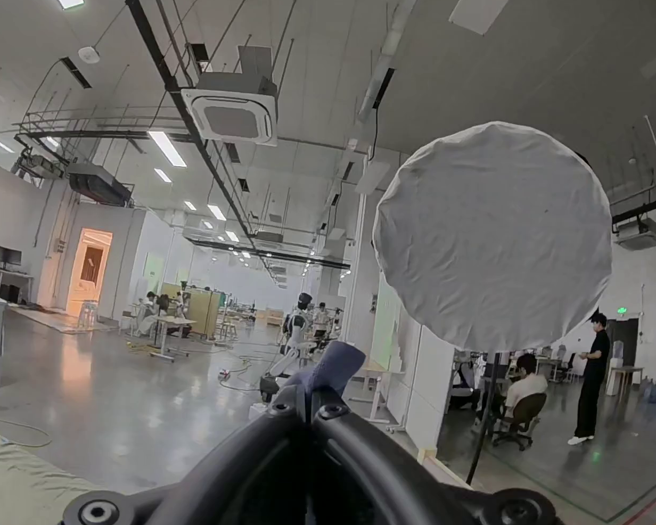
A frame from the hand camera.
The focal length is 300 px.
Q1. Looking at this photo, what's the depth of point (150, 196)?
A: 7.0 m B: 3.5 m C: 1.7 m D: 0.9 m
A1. A: 7.0 m

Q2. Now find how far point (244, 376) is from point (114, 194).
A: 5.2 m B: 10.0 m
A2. A: 5.2 m

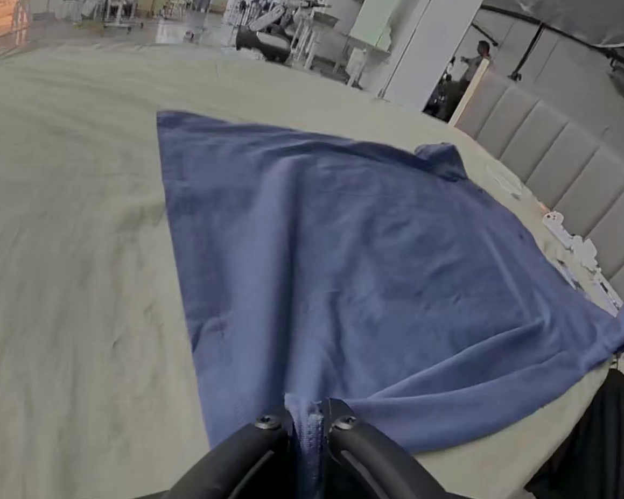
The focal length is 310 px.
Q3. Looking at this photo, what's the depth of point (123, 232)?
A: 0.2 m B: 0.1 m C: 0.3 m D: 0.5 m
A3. A: 0.2 m

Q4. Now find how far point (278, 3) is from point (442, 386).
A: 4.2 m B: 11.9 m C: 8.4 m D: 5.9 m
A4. A: 4.2 m

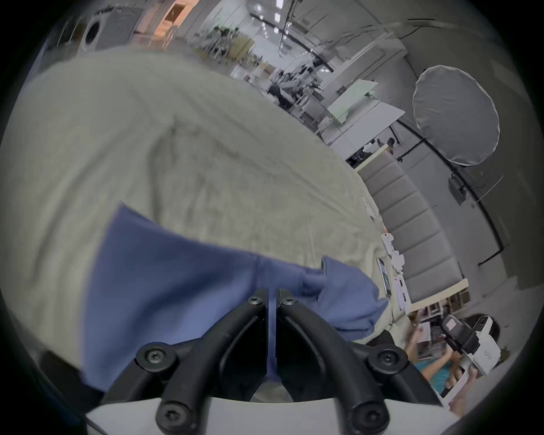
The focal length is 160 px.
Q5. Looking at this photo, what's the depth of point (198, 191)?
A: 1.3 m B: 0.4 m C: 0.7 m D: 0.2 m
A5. D: 0.2 m

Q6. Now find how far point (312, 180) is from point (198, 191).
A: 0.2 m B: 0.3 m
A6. B: 0.3 m

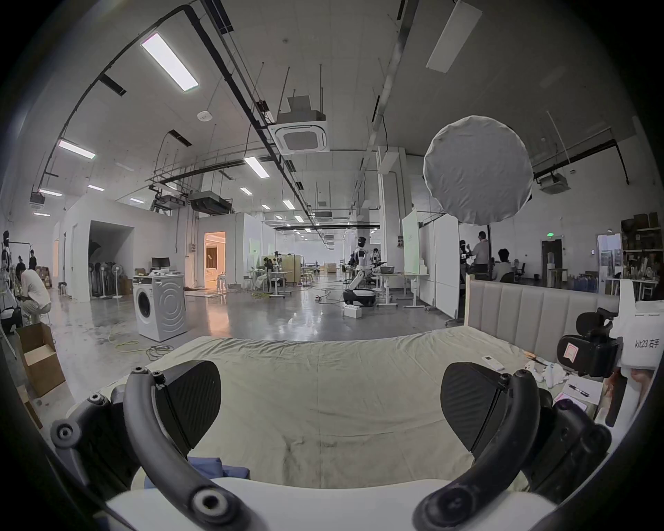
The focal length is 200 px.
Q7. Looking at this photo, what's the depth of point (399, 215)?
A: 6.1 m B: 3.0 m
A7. A: 6.1 m

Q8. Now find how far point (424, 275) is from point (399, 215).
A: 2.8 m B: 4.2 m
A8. A: 2.8 m

